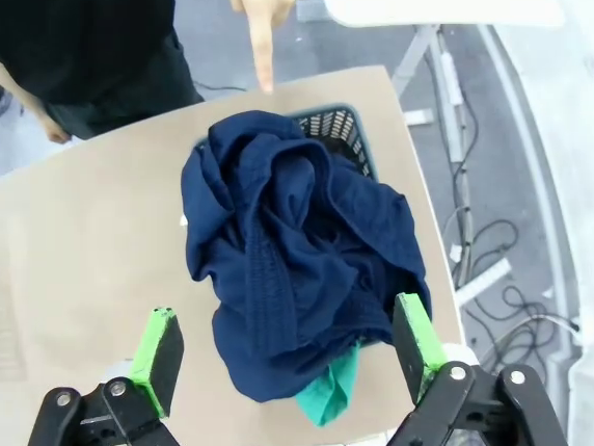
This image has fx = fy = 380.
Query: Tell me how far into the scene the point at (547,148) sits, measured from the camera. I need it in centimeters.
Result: Its depth is about 141.8 centimeters.
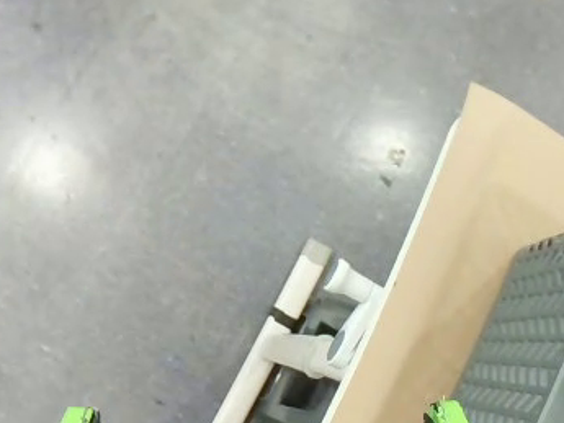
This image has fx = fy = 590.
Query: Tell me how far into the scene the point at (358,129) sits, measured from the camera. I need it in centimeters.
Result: Its depth is about 138.2 centimeters.
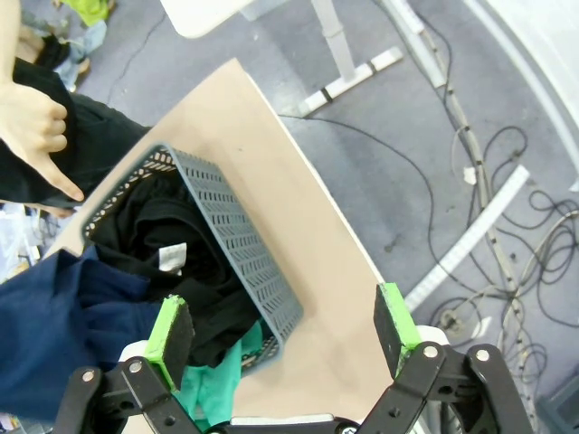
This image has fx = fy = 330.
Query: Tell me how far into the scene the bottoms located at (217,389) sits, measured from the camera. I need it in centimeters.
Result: Its depth is about 34.4 centimeters.
